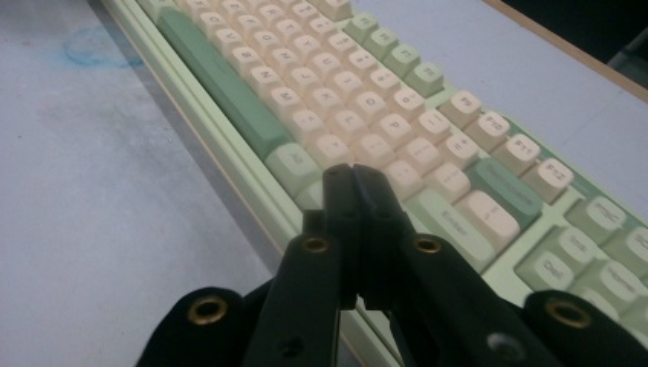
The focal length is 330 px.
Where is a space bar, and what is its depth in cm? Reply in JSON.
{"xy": [262, 130], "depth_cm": 15.1}
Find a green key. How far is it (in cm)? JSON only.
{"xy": [494, 179], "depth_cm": 15.5}
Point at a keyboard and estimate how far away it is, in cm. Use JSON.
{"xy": [306, 94], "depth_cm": 17.4}
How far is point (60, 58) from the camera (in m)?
0.19
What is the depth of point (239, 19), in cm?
19.9
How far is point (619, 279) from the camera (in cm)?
13.4
